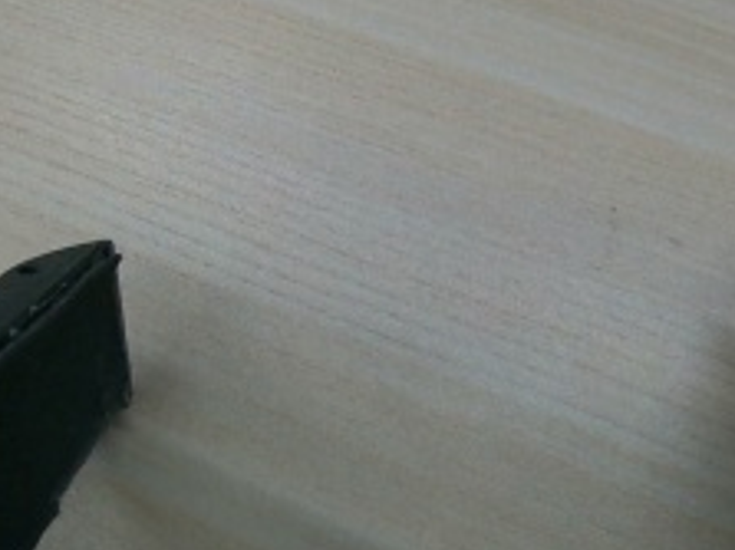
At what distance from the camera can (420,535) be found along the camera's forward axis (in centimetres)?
9.2

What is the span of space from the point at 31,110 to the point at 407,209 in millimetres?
66

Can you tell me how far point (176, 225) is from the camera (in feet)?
0.36

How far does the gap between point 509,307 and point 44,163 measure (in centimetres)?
7.8

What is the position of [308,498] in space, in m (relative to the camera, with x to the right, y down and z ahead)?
(-0.008, 0.029, 0.094)

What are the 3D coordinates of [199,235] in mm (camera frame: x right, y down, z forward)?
(-26, -6, 110)

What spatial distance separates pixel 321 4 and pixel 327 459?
0.08 meters

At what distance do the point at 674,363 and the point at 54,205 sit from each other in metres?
0.10

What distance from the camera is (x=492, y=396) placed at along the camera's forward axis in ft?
0.32

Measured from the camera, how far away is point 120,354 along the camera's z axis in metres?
0.09

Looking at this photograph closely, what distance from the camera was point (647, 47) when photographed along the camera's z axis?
0.12 metres

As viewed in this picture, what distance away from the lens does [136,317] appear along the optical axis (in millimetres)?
105

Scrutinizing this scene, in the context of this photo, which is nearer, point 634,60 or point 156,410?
point 156,410

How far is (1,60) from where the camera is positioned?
0.413 ft

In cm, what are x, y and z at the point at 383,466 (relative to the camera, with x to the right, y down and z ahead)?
(0.2, 2.5, 9.6)

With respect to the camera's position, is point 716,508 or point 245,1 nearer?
point 716,508

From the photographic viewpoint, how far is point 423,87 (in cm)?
12.0

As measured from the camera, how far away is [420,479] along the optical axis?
0.10 metres

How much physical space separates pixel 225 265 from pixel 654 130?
0.237 feet

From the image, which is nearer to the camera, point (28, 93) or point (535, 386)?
point (535, 386)
